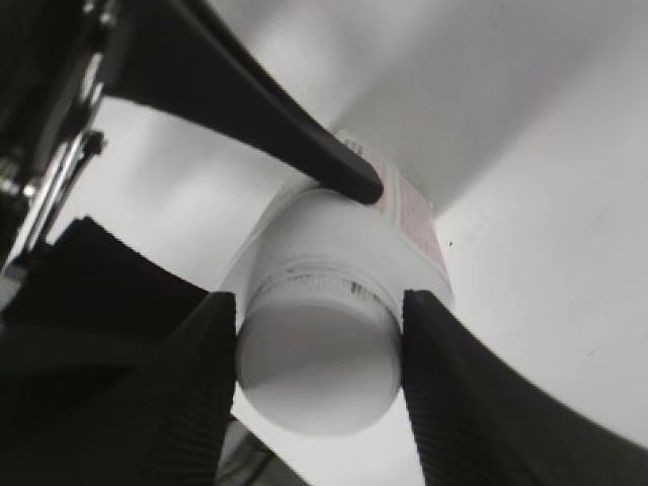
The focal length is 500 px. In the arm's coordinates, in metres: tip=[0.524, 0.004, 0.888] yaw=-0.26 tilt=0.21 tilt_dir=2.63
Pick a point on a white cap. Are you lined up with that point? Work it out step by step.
White cap: at (319, 363)
Spot straight below the gripper: (321, 328)
Offset right in the picture ≈ 0.002 m
Offset up in the picture ≈ 0.001 m
Picture right, in the arm's axes = (cos(yaw), sin(yaw)) = (cos(-0.26), sin(-0.26)) = (0.966, -0.257)
Picture up, in the arm's axes = (-sin(yaw), cos(yaw)) = (0.257, 0.966)
Move = offset right · picture right + offset up · picture up = 0.002 · (0.966, -0.257) + 0.001 · (0.257, 0.966) = (0.002, 0.000) m
New position = tip + move = (0.524, 0.004) + (0.002, 0.000) = (0.526, 0.004) m
Length of the move = √(0.002² + 0.000²) = 0.002 m
Lined up (within 0.02 m)? 0.002 < 0.02, so yes
